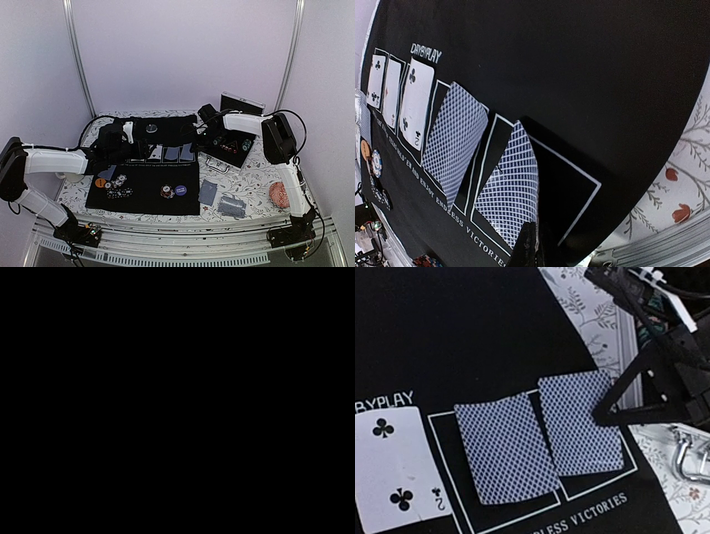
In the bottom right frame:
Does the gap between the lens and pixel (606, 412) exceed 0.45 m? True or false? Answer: false
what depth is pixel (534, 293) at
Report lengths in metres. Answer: 0.387 m
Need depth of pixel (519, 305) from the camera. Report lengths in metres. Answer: 0.370 m
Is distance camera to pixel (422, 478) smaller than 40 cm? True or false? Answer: true
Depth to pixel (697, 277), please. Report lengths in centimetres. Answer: 43.5 cm
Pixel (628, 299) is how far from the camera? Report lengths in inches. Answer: 10.4 in
